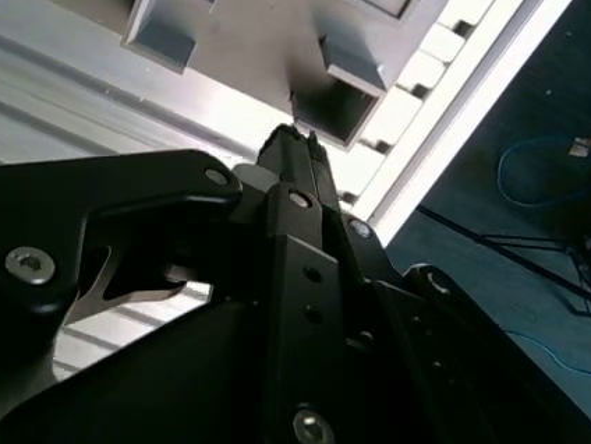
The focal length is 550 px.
Prompt: From where this photo was taken, how far away is point (568, 106), in cm?
Response: 124.9 centimeters

Prompt: Quick one: depth of point (222, 362), in cm?
Response: 7.8 centimeters

Prompt: What's the distance from my viewpoint to point (509, 201), in cm?
Response: 138.7 centimeters

Prompt: How far away does point (124, 88) sit from the point where this was shot, in cm?
Response: 31.0 centimeters

Prompt: what depth is point (68, 43) at
In cm, please.
Response: 29.3 centimeters

Prompt: Depth ordering question: point (84, 38) in front of point (409, 263) relative to the camera? True or false?
Response: True

